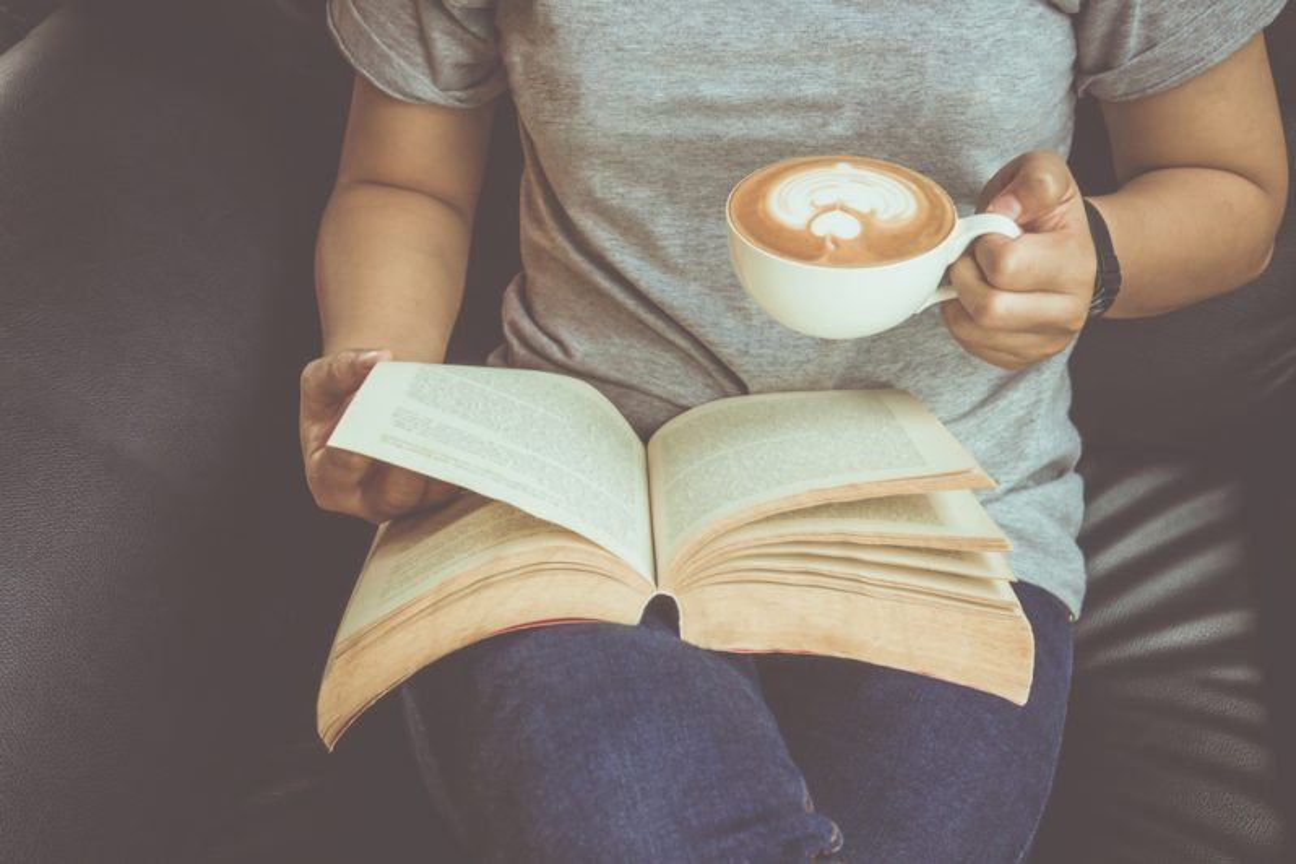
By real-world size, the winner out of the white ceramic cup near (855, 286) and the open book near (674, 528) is the open book.
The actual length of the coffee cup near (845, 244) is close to 11.7 cm.
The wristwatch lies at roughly 61.0 cm from the camera.
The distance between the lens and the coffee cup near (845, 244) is 54.0 cm.
